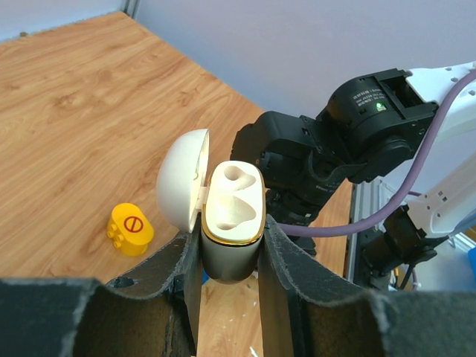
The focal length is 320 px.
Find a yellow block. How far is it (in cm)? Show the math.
Position in the image: (130, 228)
Edges: (110, 218), (150, 240)
Size in pixels = √((150 − 110)² + (240 − 218)²) = 46 px
Actual size ≈ 5.5 cm
Depth = focal length × actual size ÷ size in pixels = 320 × 5.5 ÷ 46 = 38.3 cm
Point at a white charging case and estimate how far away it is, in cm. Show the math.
Position in the image: (226, 197)
Edges: (173, 144), (257, 253)
Size in pixels = √((257 − 173)² + (253 − 144)²) = 138 px
Actual size ≈ 4.9 cm
Depth = focal length × actual size ÷ size in pixels = 320 × 4.9 ÷ 138 = 11.4 cm
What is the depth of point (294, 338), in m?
0.063
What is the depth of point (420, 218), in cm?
50.6
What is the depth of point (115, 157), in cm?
49.6
